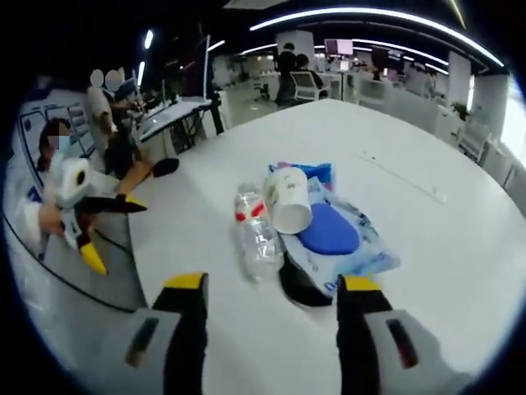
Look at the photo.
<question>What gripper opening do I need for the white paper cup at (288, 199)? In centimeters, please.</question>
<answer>6 centimeters</answer>
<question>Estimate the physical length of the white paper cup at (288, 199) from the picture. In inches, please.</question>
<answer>Approximately 4 inches.</answer>
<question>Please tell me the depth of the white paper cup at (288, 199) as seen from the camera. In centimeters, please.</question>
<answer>Roughly 21 centimeters from the viewpoint.</answer>
